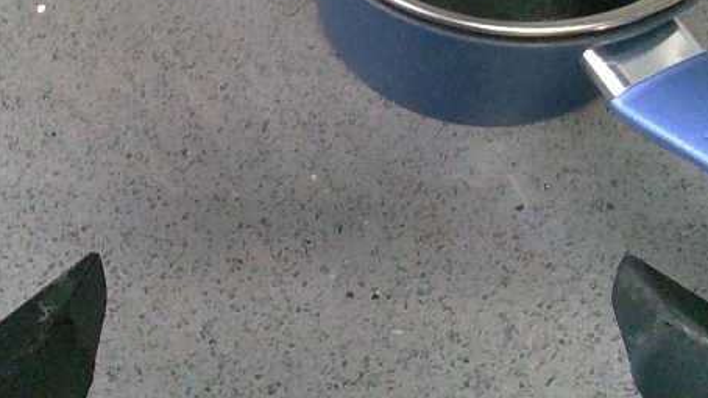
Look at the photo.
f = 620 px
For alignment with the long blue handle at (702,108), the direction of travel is right.
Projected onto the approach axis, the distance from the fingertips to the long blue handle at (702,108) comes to 3.5 in.
